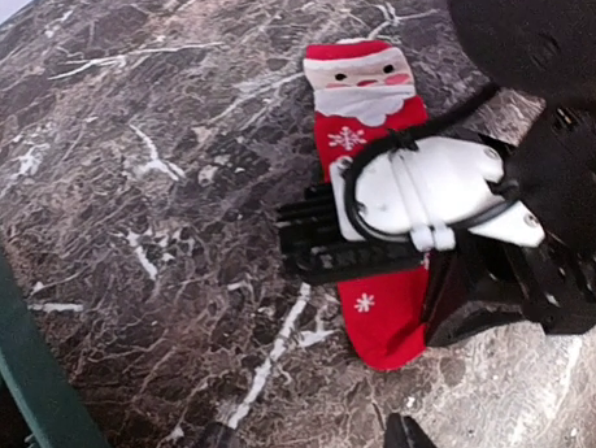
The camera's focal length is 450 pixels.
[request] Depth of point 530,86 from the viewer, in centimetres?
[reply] 8.3 centimetres
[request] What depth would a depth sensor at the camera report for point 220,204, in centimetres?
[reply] 29.0 centimetres
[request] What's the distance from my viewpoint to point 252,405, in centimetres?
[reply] 23.4 centimetres
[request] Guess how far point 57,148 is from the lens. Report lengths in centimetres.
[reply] 32.2 centimetres
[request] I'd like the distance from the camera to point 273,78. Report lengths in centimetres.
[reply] 33.5 centimetres
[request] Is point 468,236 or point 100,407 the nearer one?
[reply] point 468,236
